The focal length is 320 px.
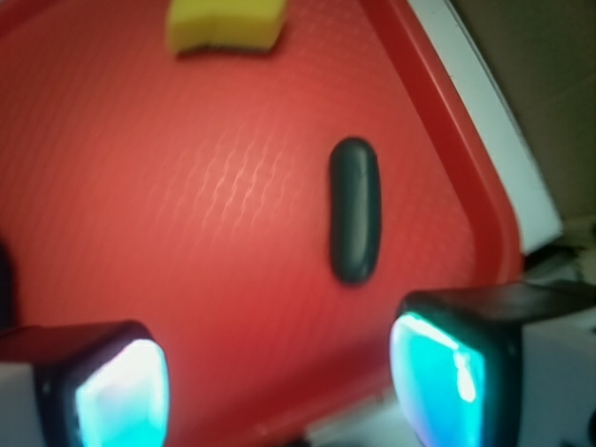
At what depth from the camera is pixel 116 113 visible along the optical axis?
172 mm

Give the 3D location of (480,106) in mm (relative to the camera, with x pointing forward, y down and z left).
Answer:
(196, -74, -115)

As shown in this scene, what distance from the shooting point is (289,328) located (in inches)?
6.76

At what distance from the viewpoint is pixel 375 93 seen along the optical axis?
0.614 feet

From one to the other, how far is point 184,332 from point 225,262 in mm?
44

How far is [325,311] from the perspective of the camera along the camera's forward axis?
0.571ft

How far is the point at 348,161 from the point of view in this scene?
0.165 m

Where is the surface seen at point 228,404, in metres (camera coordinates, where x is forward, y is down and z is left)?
(0.164, 0.099, 0.038)

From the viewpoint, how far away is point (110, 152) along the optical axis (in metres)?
0.170

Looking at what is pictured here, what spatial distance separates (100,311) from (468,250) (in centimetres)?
21.2

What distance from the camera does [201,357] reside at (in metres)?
0.166

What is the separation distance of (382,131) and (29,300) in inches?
8.84

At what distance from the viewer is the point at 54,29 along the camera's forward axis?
171mm

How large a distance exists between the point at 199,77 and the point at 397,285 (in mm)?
165

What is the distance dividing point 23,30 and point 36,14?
0.013 m

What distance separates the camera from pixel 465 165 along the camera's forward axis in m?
0.177

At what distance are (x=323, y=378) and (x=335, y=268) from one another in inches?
2.33

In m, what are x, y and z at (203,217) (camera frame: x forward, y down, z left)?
(0.173, -0.003, 0.053)
